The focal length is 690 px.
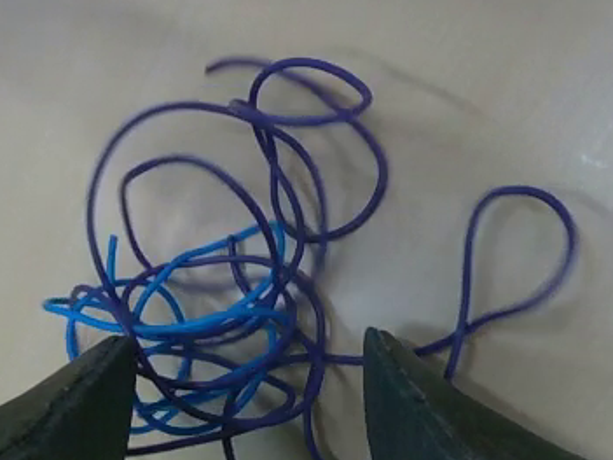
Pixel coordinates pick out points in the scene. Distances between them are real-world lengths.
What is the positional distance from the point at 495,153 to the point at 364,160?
30 mm

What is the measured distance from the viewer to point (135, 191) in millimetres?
193

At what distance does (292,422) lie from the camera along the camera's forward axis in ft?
0.546

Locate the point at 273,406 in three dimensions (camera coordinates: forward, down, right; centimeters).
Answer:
(16.9, 4.4, -0.8)

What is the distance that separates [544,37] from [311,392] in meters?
0.094

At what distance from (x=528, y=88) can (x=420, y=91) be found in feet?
0.077

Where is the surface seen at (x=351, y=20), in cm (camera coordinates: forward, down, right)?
(16.9, -5.0, 1.1)

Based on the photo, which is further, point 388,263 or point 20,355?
point 20,355

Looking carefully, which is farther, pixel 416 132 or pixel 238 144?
pixel 238 144

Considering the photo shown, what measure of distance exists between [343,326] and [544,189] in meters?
0.054

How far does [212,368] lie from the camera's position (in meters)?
0.176

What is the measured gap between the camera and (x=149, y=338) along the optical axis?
0.178m

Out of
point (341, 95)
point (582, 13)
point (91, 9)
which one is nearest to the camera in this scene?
point (582, 13)

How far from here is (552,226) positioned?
0.476 ft

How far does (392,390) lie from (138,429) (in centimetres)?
8.9

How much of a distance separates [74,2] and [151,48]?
0.117 ft

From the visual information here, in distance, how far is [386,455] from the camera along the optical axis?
0.125 metres

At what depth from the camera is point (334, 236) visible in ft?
0.544

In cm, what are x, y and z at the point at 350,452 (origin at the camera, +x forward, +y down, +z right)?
(15.9, 5.2, 1.0)

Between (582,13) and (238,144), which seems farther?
(238,144)

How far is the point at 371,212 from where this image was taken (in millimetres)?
162

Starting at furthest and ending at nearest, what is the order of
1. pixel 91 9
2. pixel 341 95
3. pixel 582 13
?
pixel 91 9, pixel 341 95, pixel 582 13

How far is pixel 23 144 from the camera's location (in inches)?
8.43
